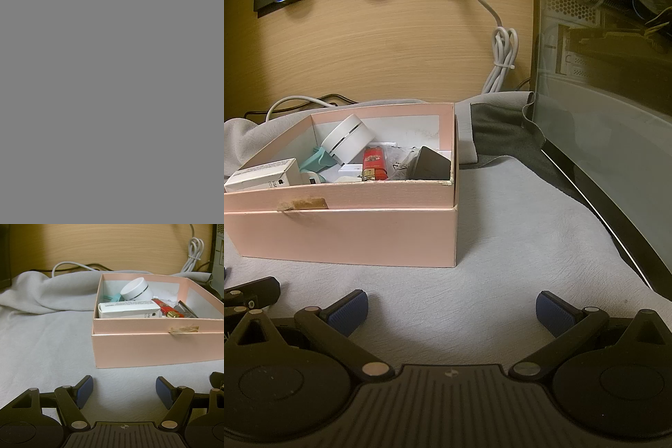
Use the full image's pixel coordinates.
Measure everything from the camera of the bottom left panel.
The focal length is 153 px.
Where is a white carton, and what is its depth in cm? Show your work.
Location: (130, 310)
Edge pixels: (98, 310), (160, 308)
Apparent size = sqrt((160 - 98)^2 + (310 - 308)^2) = 62 px
Real size: about 7.0 cm
Depth = focal length * real size / apparent size = 153 * 7.0 / 62 = 17.3 cm
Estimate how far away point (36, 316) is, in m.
0.29
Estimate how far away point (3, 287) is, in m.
0.25
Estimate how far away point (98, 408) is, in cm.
14.1
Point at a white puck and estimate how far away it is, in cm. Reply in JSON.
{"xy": [137, 289], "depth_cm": 26.5}
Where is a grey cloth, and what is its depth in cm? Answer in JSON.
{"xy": [21, 341], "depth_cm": 21.9}
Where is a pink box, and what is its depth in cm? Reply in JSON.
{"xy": [164, 347], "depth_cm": 17.3}
